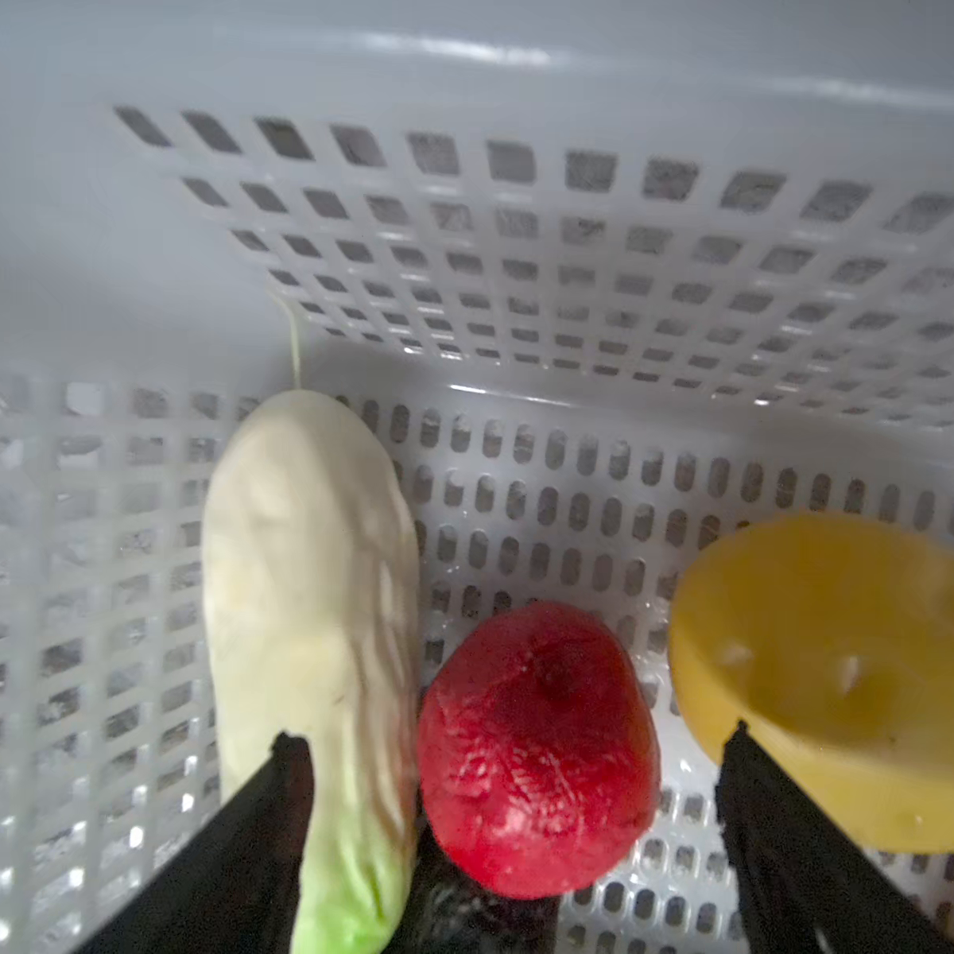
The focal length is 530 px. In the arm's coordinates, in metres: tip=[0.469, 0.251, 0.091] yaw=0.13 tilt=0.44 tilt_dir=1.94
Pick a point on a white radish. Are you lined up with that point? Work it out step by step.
White radish: pixel (311, 595)
Where the gripper would land: (520, 719)
Gap right in the image ≈ -0.048 m
Gap up in the image ≈ 0.020 m
Image right, in the arm's axes = (cos(yaw), sin(yaw)) = (cos(0.13), sin(0.13)) = (0.992, 0.130)
Image up, in the arm's axes = (-sin(yaw), cos(yaw)) = (-0.130, 0.992)
Move = gap right × image right + gap up × image up = -0.048 × (0.992, 0.130) + 0.020 × (-0.130, 0.992) = (-0.050, 0.014) m
Goal = tip + move = (0.469, 0.251) + (-0.050, 0.014) = (0.419, 0.265) m
Length of the move = √((-0.050)² + 0.014²) = 0.052 m
Lined up (within 0.02 m)? 0.052 ≥ 0.02, so no
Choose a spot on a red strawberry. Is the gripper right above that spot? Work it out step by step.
Red strawberry: pixel (537, 752)
Where the gripper would land: (520, 719)
Gap right in the image ≈ 0.004 m
Gap up in the image ≈ -0.006 m
Image right, in the arm's axes = (cos(yaw), sin(yaw)) = (cos(0.13), sin(0.13)) = (0.992, 0.130)
Image up, in the arm's axes = (-sin(yaw), cos(yaw)) = (-0.130, 0.992)
Move = gap right × image right + gap up × image up = 0.004 × (0.992, 0.130) + (-0.006) × (-0.130, 0.992) = (0.005, -0.005) m
Goal = tip + move = (0.469, 0.251) + (0.005, -0.005) = (0.474, 0.246) m
Length of the move = √(0.005² + (-0.005)²) = 0.007 m
Lined up (within 0.02 m)? 0.007 < 0.02, so yes
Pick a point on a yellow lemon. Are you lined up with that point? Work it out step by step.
Yellow lemon: pixel (879, 676)
Where the gripper would land: (520, 719)
Gap right in the image ≈ 0.071 m
Gap up in the image ≈ 0.010 m
Image right, in the arm's axes = (cos(yaw), sin(yaw)) = (cos(0.13), sin(0.13)) = (0.992, 0.130)
Image up, in the arm's axes = (-sin(yaw), cos(yaw)) = (-0.130, 0.992)
Move = gap right × image right + gap up × image up = 0.071 × (0.992, 0.130) + 0.010 × (-0.130, 0.992) = (0.069, 0.019) m
Goal = tip + move = (0.469, 0.251) + (0.069, 0.019) = (0.538, 0.270) m
Length of the move = √(0.069² + 0.019²) = 0.072 m
Lined up (within 0.02 m)? 0.072 ≥ 0.02, so no
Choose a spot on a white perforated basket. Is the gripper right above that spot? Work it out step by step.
White perforated basket: pixel (29, 207)
Where the gripper would land: (520, 719)
Gap right in the image ≈ -0.074 m
Gap up in the image ≈ 0.088 m
Image right, in the arm's axes = (cos(yaw), sin(yaw)) = (cos(0.13), sin(0.13)) = (0.992, 0.130)
Image up, in the arm's axes = (-sin(yaw), cos(yaw)) = (-0.130, 0.992)
Move = gap right × image right + gap up × image up = -0.074 × (0.992, 0.130) + 0.088 × (-0.130, 0.992) = (-0.085, 0.078) m
Goal = tip + move = (0.469, 0.251) + (-0.085, 0.078) = (0.384, 0.329) m
Length of the move = √((-0.085)² + 0.078²) = 0.115 m
Lined up (within 0.02 m)? 0.115 ≥ 0.02, so no
